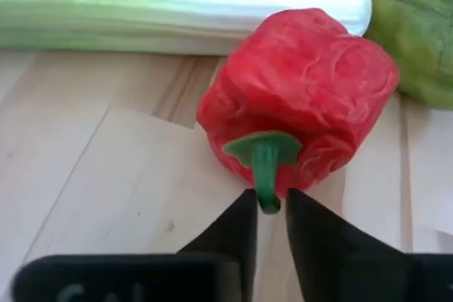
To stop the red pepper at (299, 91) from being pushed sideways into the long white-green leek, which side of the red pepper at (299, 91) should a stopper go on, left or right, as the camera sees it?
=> left
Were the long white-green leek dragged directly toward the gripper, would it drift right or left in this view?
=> right
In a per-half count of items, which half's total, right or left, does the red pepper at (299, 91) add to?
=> right
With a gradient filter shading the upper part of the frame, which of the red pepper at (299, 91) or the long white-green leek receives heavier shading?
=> the long white-green leek
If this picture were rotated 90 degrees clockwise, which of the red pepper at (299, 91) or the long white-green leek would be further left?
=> the red pepper
